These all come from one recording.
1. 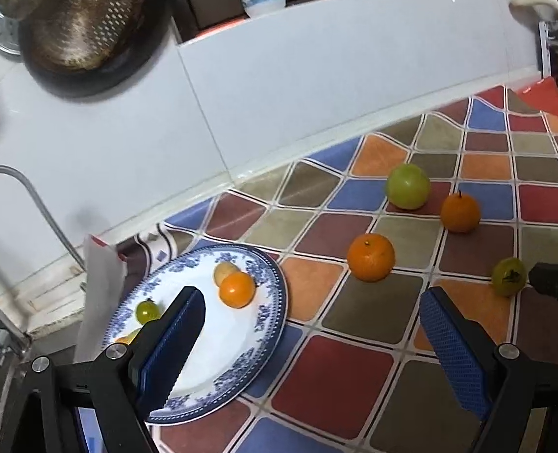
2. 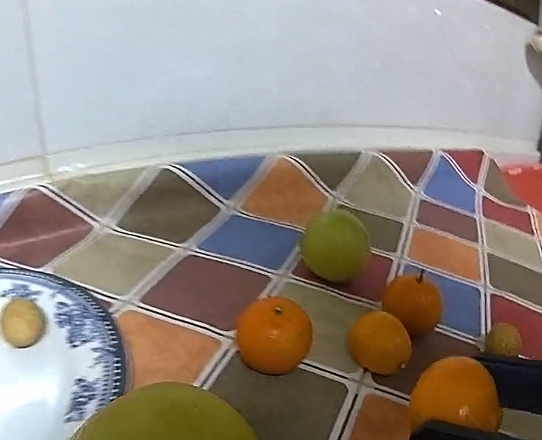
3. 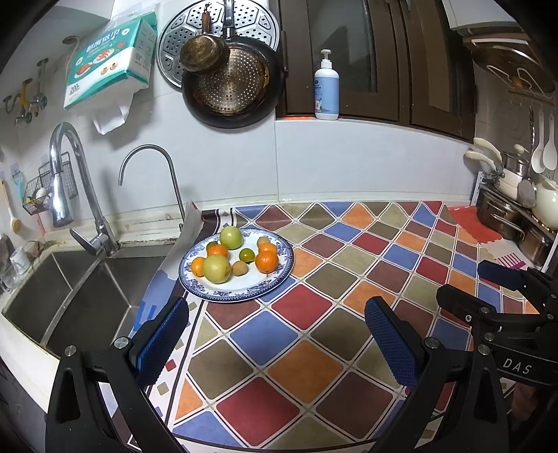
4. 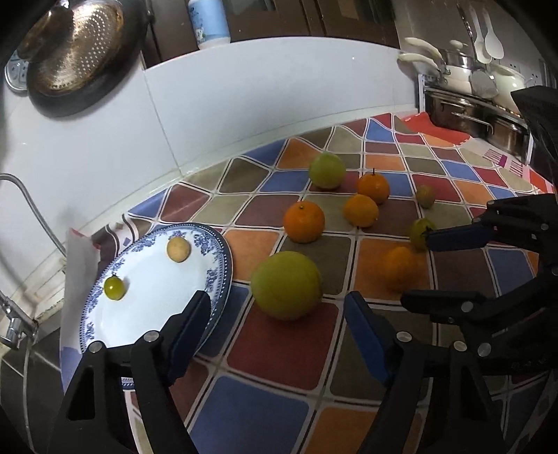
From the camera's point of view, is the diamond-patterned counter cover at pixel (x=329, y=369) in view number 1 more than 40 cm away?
No
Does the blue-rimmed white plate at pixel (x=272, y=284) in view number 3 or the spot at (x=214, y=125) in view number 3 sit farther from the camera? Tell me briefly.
Farther: the spot at (x=214, y=125) in view number 3
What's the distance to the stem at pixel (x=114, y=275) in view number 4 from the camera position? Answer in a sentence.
The stem at pixel (x=114, y=275) in view number 4 sits about 20.2 cm away.
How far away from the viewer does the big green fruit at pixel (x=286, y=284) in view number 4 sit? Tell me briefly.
Close to 13.2 cm.
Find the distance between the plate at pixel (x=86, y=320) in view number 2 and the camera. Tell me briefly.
Maybe 24.3 cm.
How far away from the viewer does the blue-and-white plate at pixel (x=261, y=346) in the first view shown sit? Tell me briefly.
About 22.4 cm from the camera.
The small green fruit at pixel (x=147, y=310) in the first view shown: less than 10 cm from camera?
No
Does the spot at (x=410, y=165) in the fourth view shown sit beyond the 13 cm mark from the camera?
Yes
